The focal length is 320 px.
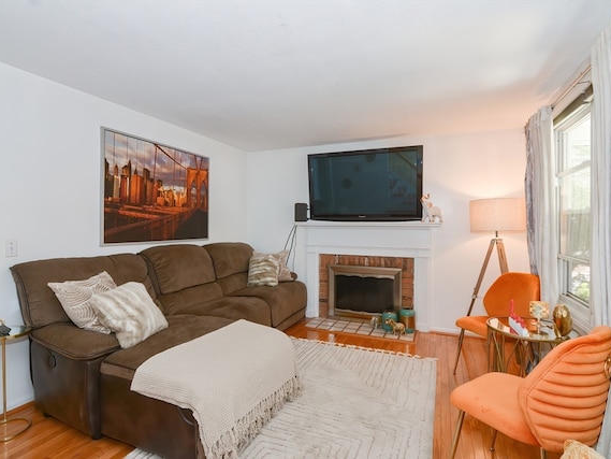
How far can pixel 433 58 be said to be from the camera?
2107 millimetres

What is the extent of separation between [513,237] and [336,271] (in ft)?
6.83

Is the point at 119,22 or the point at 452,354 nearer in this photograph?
the point at 119,22

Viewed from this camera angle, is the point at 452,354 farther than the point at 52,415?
Yes

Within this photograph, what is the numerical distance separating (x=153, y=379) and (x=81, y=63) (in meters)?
2.07

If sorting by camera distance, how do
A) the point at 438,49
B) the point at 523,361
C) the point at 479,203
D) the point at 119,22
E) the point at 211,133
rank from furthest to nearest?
the point at 211,133, the point at 479,203, the point at 523,361, the point at 438,49, the point at 119,22

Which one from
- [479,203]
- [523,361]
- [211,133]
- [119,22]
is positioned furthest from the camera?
[211,133]

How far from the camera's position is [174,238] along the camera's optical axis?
357 centimetres

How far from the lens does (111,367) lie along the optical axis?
183cm

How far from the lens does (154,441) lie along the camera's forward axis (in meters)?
1.71

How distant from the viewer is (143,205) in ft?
10.3

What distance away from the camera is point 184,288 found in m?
3.18

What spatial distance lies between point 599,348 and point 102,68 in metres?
3.18

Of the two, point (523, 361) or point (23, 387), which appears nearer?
point (23, 387)

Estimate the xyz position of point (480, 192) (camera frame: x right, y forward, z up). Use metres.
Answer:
(1.99, 3.73, 0.42)

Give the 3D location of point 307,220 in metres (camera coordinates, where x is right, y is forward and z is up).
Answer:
(0.03, 4.47, 0.12)

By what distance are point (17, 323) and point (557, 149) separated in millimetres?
4500

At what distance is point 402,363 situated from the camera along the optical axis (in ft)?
9.84

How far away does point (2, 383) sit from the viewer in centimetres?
202

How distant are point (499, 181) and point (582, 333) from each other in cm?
190

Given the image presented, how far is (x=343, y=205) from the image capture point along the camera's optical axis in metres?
4.18

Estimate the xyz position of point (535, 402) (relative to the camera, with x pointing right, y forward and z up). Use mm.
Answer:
(945, 1352, -711)

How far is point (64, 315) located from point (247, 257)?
2.27 meters
